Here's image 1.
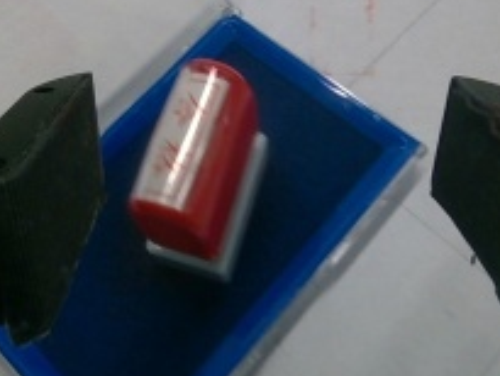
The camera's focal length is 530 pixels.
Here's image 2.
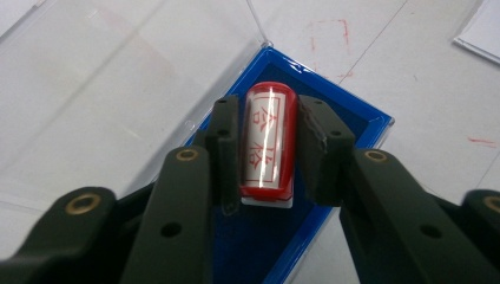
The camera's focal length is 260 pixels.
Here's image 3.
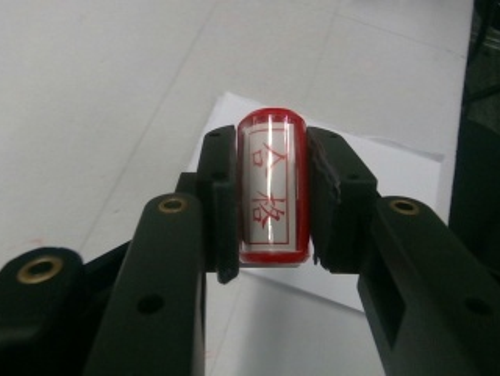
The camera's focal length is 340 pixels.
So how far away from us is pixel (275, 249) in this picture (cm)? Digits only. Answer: 9.9
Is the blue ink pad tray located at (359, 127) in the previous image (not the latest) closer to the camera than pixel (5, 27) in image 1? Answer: Yes
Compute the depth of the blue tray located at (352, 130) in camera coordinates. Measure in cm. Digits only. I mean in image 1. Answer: 17.4
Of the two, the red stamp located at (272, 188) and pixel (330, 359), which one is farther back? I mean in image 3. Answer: pixel (330, 359)
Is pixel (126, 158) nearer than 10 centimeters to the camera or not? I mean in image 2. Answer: No
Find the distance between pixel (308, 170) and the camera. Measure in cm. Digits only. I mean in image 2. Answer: 9.4
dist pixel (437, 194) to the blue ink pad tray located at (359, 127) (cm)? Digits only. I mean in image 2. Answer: 5.6
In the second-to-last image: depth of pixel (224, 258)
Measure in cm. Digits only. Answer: 12.8
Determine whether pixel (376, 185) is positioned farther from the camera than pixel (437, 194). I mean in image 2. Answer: No
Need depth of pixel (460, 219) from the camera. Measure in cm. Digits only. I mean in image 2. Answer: 6.4
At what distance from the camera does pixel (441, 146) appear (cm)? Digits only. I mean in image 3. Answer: 23.2
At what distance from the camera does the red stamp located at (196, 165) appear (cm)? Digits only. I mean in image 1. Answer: 12.1
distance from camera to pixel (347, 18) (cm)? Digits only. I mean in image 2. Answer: 17.2
